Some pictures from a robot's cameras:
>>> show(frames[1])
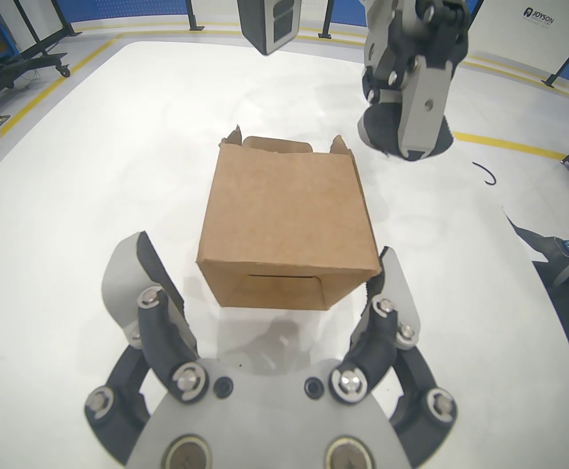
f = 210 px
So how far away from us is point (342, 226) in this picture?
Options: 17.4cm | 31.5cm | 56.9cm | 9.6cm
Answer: 9.6cm
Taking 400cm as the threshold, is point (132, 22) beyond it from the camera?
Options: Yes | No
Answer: No
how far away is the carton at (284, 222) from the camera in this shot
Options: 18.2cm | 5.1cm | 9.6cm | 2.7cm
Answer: 9.6cm
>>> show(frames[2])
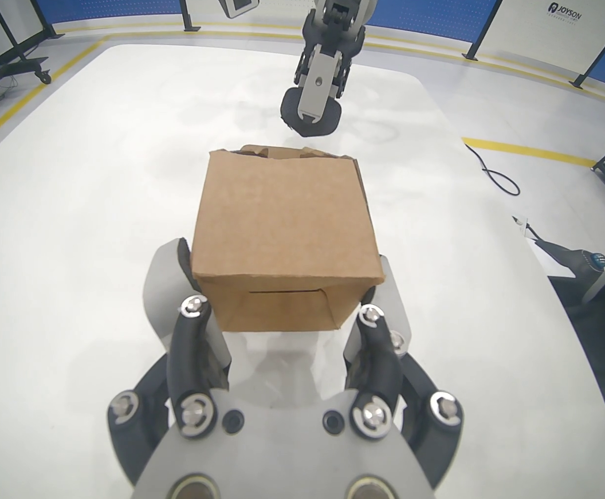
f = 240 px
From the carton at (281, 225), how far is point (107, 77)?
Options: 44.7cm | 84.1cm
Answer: 44.7cm
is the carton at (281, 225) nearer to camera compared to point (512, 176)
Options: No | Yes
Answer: Yes
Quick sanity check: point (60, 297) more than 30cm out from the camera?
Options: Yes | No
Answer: No
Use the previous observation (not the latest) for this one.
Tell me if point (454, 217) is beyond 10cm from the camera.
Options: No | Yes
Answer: Yes
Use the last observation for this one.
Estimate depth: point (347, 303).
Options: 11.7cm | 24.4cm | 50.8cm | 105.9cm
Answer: 11.7cm
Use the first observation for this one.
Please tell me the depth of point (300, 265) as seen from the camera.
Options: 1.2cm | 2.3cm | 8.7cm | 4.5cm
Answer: 8.7cm
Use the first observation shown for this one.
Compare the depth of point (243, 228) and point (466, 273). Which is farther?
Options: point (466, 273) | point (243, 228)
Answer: point (466, 273)
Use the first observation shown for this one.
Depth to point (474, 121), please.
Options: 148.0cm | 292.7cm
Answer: 148.0cm
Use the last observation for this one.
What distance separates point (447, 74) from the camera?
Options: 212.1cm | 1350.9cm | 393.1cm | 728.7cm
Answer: 212.1cm
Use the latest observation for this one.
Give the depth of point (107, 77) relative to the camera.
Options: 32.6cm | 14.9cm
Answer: 32.6cm
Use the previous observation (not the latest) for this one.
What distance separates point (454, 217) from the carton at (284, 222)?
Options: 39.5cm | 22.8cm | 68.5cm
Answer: 22.8cm
